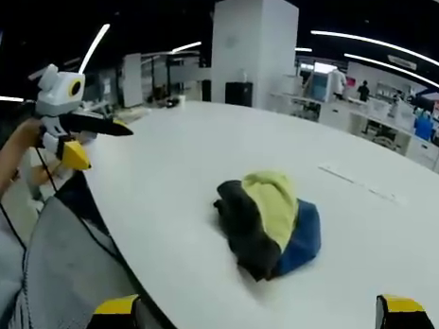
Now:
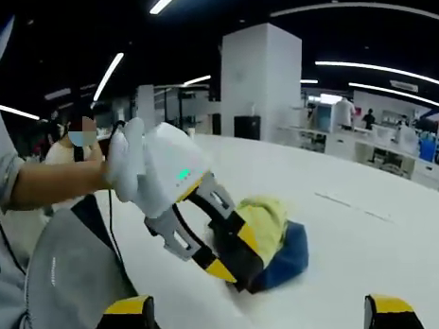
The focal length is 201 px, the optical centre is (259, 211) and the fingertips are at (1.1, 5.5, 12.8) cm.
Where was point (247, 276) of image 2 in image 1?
[263, 263]
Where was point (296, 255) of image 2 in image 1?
[309, 239]
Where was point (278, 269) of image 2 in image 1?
[291, 254]
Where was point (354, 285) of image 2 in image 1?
[363, 271]
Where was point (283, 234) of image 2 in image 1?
[296, 216]
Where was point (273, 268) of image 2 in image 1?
[288, 253]
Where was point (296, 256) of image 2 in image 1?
[309, 240]
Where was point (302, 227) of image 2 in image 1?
[313, 207]
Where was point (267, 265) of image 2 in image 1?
[283, 250]
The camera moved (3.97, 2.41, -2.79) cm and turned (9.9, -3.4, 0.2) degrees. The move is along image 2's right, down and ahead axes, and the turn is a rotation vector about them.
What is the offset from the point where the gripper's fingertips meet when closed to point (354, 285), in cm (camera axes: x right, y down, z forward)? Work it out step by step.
Same point in image 1: (363, 271)
Lens distortion: too large to triangulate
Estimated depth ≈ 31.1 cm
Right of the camera ≈ 16.8 cm
Down from the camera ≈ 13.1 cm
Offset = (right, down, depth) - fingertips = (16.8, 13.1, 31.1) - (1.1, 5.5, 12.8) = (15.7, 7.6, 18.3) cm
Between the fingers? no
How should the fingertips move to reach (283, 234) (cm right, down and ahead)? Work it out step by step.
Same point in image 1: (296, 216)
Lens distortion: small
Without the rotation = (296, 216) rotated by (-9.9, 3.4, -0.2) degrees = (309, 251)
Shift in x = 309 - 283 = 26 px
Pixels from centre = 309 - 259 = 50 px
Depth = (focal length × move right - pixels from centre × move ahead) / shift = (201 × 3.97 - 50 × (-2.79)) / 26 = (797.97 - (-139.5)) / 26 = 937.47 / 26 = 36.1 cm
Right of the camera = (x - centre x) × depth / focal length = (283 - 259) × 36.1 / 201 = 4.3 cm
Down from the camera = (y - centre y) × depth / focal length = (234 - 211) × 36.1 / 201 = 4.1 cm
Offset = (right, down, depth) - fingertips = (4.3, 4.1, 36.1) - (1.1, 5.5, 12.8) = (3.2, -1.4, 23.3) cm
Between the fingers? no
